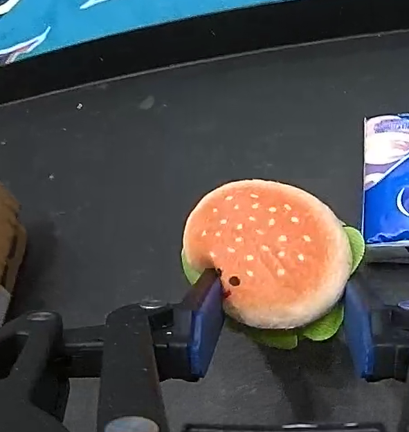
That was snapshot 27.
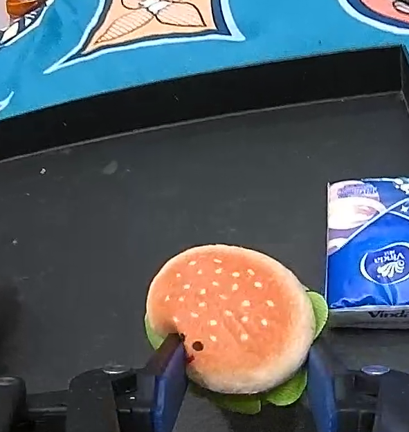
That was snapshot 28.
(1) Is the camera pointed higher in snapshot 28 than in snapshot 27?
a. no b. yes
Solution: b
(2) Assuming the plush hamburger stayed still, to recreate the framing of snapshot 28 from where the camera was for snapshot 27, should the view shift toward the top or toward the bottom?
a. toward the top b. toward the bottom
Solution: a
